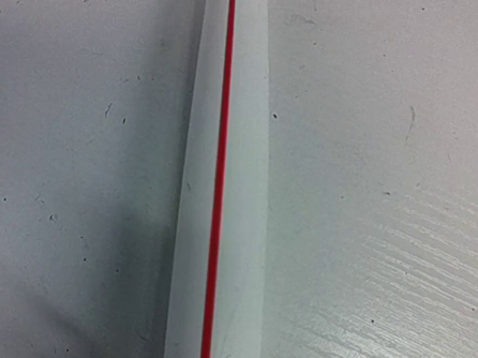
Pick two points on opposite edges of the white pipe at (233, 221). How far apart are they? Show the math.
True size ≈ 2.7 cm
Endpoints: (178, 216), (265, 224)
Apparent size = √((265 − 178)² + (224 − 216)²) = 87 px
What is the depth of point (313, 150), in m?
0.117
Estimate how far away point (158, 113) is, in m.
0.129
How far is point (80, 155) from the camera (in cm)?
12.9
